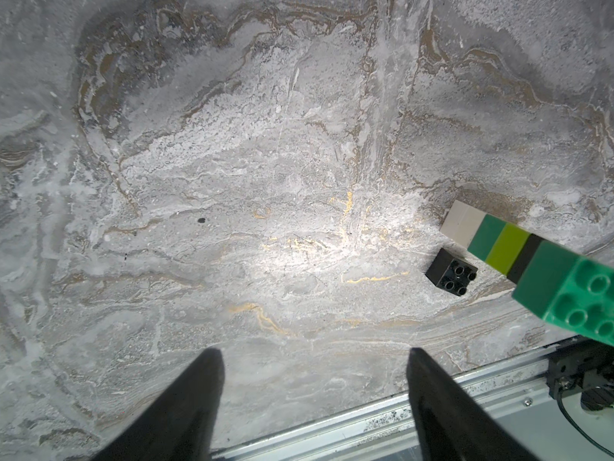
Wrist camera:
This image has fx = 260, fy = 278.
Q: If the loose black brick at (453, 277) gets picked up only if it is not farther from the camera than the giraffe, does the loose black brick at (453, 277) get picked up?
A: No.
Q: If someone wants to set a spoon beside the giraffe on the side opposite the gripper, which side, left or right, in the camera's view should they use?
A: Right.
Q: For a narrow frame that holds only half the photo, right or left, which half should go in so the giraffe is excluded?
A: Left.
